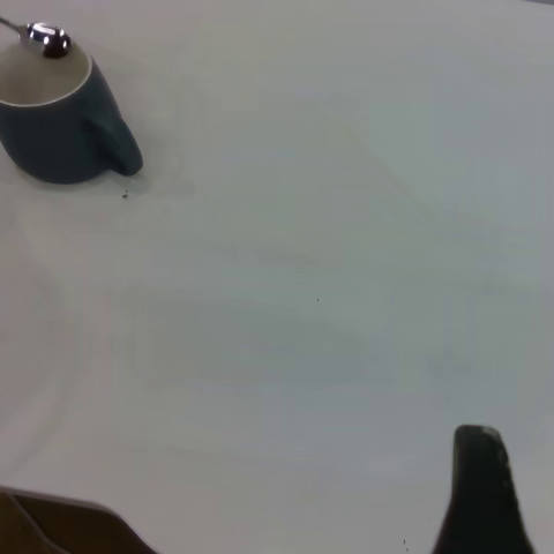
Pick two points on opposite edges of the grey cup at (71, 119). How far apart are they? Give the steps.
Physical size ≈ 10.1 cm
Opposite edges: (71, 51), (71, 181)
Size in pixels = 181 − 51 = 130 px
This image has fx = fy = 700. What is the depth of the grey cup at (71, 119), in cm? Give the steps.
Distance from the camera = focal length × physical size ÷ size in pixels = 700 × 10.1 ÷ 130 = 54.4 cm
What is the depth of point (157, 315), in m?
0.524
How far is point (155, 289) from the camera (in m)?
0.536
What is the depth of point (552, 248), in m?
0.574
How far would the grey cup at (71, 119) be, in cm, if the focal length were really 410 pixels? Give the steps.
Distance from the camera = focal length × physical size ÷ size in pixels = 410 × 10.1 ÷ 130 = 31.9 cm
